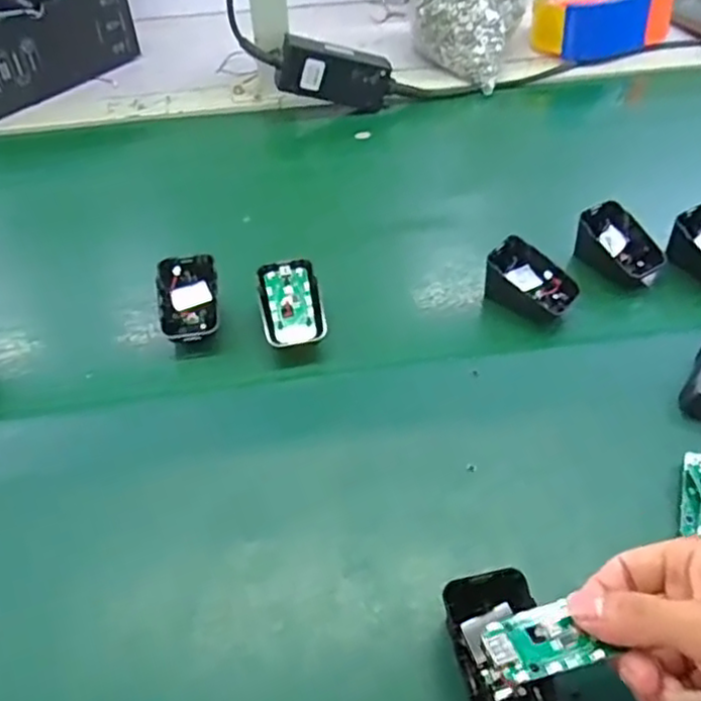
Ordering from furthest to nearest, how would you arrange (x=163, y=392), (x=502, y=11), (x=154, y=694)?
(x=502, y=11), (x=163, y=392), (x=154, y=694)

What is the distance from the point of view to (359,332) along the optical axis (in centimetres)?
82.4

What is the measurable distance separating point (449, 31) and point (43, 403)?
0.582m

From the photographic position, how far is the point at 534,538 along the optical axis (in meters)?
0.401

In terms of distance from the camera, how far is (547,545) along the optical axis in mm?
398

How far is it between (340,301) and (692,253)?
15.37 inches

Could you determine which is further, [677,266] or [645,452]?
[677,266]

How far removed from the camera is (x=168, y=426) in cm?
46.7

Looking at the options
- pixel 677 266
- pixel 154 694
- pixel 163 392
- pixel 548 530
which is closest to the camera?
pixel 154 694

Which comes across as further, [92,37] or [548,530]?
[92,37]

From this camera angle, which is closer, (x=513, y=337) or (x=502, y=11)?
(x=513, y=337)

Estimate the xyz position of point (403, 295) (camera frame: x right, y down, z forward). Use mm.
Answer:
(64, -67, 829)

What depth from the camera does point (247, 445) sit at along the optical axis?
1.469ft

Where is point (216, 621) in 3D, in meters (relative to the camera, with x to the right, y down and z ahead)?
(-0.074, 0.150, 0.378)

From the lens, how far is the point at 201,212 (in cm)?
75.0

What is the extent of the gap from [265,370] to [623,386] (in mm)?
254

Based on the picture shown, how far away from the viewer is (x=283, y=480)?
426 mm

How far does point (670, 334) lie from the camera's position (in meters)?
0.506

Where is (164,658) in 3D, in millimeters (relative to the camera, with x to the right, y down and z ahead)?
(-100, 165, 368)

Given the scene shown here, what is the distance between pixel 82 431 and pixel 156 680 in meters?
0.176

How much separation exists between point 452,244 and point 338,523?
0.507 meters

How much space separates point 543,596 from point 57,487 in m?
0.303

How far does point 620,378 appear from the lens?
477 mm
